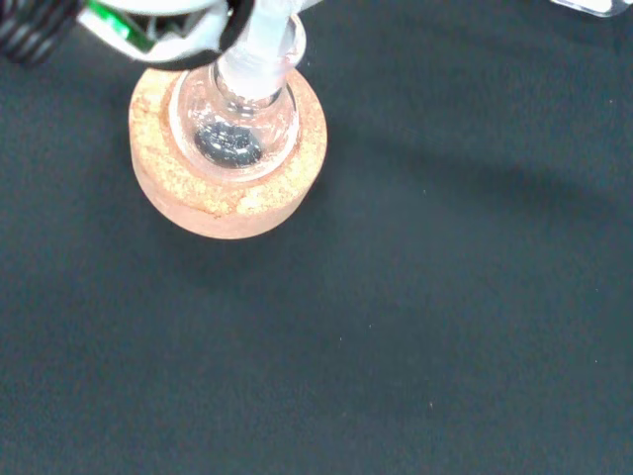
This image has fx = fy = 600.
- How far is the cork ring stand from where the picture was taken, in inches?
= 9.0
